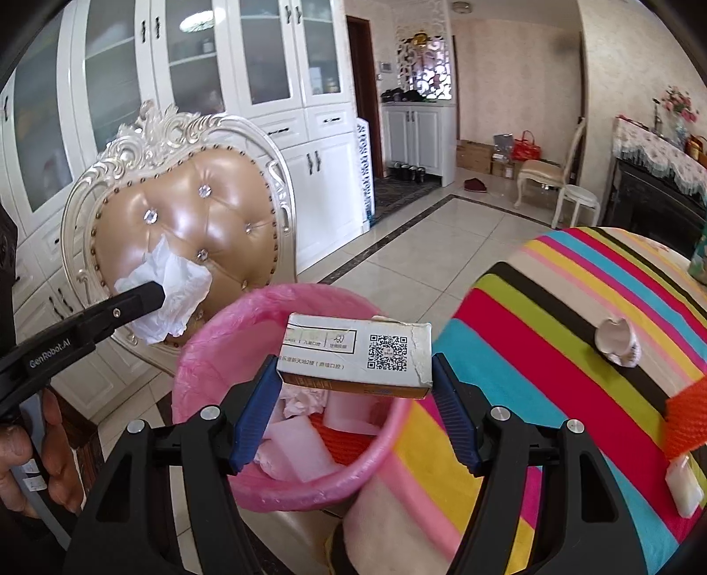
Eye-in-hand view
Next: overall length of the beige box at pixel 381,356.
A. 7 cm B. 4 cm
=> A.
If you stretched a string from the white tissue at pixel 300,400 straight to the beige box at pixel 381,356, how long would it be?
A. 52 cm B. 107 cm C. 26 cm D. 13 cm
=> C.
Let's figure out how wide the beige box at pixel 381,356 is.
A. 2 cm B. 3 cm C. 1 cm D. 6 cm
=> B.
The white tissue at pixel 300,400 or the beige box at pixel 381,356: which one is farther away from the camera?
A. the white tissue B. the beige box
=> A.
